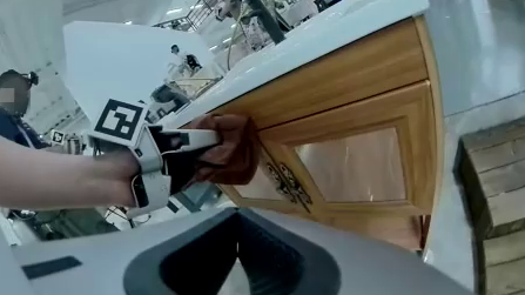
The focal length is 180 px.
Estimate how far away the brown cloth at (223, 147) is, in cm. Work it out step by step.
Physical span ~ 12.0 cm
Endpoints: (222, 115), (226, 184)
Span in the image = sqrt((226 - 222)**2 + (184 - 115)**2) = 69 px
Depth = focal length * physical span / span in the image = 180 * 12.0 / 69 = 31.3 cm
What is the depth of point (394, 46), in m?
0.145
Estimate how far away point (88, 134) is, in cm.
18.0
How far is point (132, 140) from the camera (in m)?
0.200
